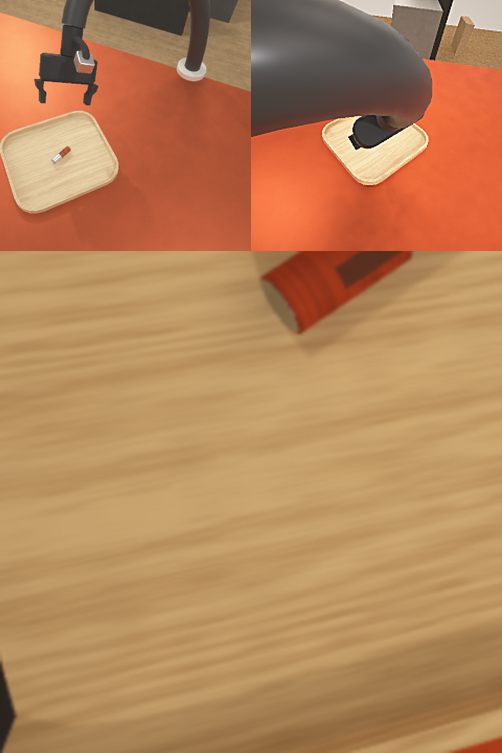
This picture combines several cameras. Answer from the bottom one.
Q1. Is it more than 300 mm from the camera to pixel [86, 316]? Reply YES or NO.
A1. NO.

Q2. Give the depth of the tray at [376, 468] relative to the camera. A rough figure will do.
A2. Approx. 239 mm.

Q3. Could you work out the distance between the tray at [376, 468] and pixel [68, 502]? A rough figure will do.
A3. Approx. 66 mm.

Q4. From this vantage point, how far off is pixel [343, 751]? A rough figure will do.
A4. Approx. 230 mm.

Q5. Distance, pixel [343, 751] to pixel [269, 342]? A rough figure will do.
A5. Approx. 89 mm.

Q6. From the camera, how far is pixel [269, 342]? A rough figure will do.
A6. Approx. 234 mm.

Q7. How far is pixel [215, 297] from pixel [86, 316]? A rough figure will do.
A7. Approx. 26 mm.

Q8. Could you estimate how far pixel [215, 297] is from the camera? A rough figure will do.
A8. Approx. 231 mm.

